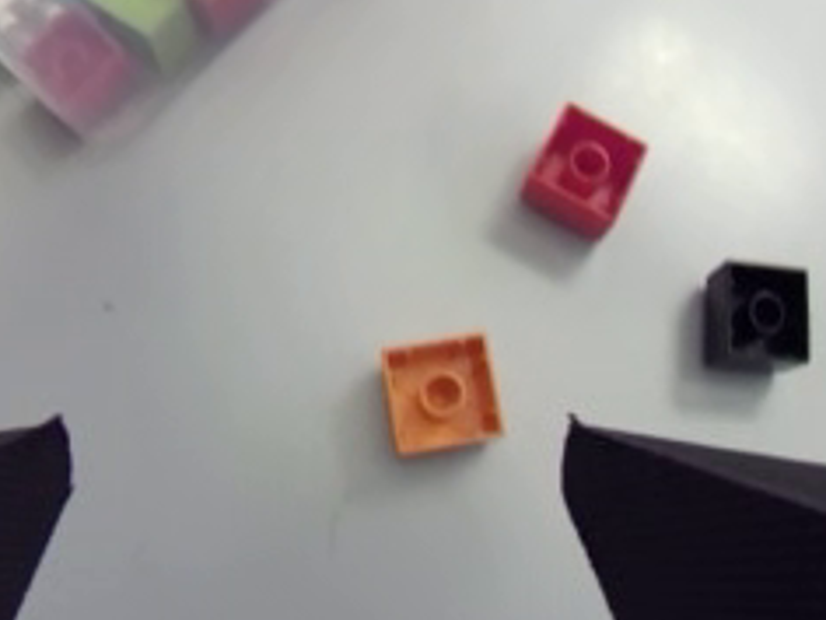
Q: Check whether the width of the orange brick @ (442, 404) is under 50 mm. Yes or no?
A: yes
